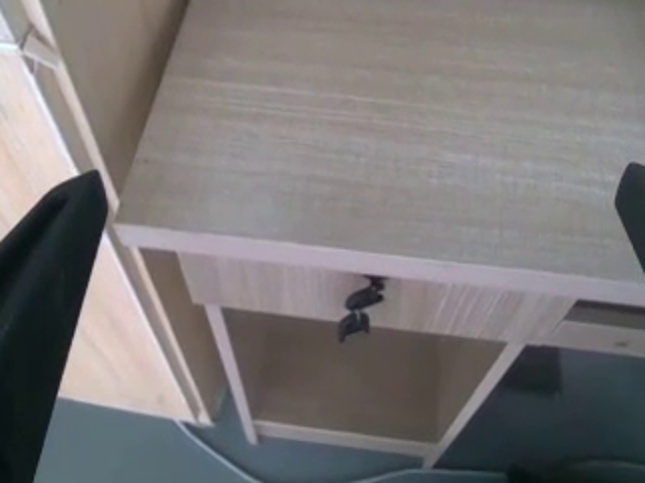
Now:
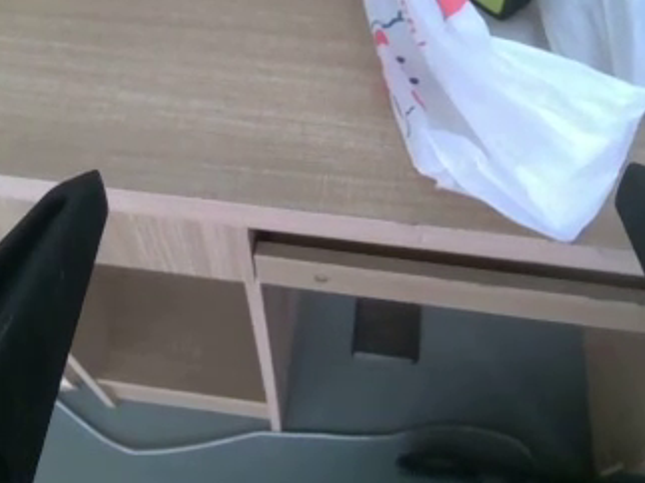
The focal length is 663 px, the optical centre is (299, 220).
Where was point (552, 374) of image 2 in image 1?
out of view
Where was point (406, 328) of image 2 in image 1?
[548, 367]
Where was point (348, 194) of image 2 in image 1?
out of view
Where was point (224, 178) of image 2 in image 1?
[591, 253]
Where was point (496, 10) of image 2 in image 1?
out of view
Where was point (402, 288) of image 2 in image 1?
out of view
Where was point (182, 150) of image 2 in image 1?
[535, 220]
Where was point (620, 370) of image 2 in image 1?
out of view
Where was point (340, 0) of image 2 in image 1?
[639, 49]
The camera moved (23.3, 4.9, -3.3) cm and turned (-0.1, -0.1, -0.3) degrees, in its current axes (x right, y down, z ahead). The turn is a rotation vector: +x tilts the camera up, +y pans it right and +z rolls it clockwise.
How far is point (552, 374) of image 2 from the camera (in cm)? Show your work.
In image 1: out of view, so can't triangulate
Estimated depth ≈ 110.5 cm
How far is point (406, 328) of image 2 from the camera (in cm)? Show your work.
In image 1: (548, 367)
Lens distortion: small
Without the rotation = (548, 367) rotated by (0.1, 0.1, 0.3) degrees = (548, 367)
Shift in x = 548 - 406 = 142 px
Pixels from centre = 548 - 299 = 249 px
Depth = (focal length · move right - pixels from centre · move ahead) / shift = (663 · 23.3 - 249 · (-3.3)) / 142 = (15447.9 - (-821.7)) / 142 = 16269.6 / 142 = 114.6 cm
